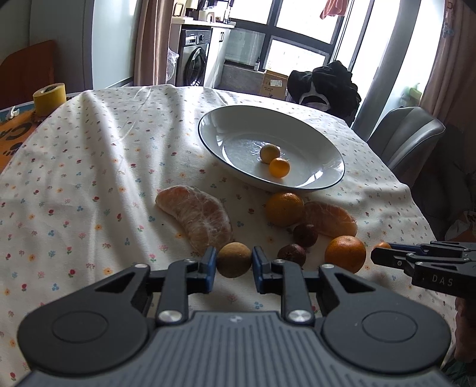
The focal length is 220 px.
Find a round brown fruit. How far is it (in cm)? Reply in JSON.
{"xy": [293, 253], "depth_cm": 18.7}
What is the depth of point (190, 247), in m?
0.190
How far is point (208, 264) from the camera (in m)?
0.108
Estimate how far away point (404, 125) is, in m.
0.915
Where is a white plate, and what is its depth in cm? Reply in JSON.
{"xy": [233, 132], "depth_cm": 33.0}
